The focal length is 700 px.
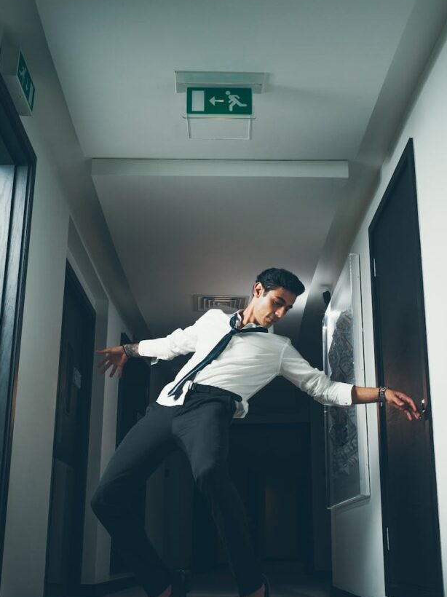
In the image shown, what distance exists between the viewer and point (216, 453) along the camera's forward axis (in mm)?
2263

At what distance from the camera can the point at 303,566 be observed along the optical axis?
404 inches

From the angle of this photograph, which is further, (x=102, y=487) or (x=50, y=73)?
(x=50, y=73)

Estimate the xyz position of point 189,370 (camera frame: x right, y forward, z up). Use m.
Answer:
(-0.12, 2.55, -0.26)

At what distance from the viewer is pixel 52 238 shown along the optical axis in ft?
11.8

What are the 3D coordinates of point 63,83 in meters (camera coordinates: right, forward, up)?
(-0.70, 3.08, 0.94)

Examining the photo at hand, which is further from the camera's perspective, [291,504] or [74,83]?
[291,504]

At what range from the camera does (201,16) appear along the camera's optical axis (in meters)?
2.65

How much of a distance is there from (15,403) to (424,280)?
174 centimetres

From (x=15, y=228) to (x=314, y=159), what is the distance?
5.26 ft

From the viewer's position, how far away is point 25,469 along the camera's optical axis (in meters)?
3.07

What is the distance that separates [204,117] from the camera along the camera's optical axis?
3.08 m

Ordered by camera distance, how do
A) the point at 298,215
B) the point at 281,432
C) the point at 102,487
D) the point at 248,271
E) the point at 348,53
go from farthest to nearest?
the point at 281,432
the point at 248,271
the point at 298,215
the point at 348,53
the point at 102,487

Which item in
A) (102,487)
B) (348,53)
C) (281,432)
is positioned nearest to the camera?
(102,487)

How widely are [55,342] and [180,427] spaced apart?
143 cm

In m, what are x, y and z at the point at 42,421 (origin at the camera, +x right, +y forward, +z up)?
(-0.87, 3.37, -0.60)

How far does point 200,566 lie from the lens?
9.57 meters

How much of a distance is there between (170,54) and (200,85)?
23cm

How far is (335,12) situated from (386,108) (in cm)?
73

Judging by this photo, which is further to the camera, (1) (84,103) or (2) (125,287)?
(2) (125,287)

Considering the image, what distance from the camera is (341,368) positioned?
4.42 meters

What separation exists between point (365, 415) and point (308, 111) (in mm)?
1672

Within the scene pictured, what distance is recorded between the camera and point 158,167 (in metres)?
3.76
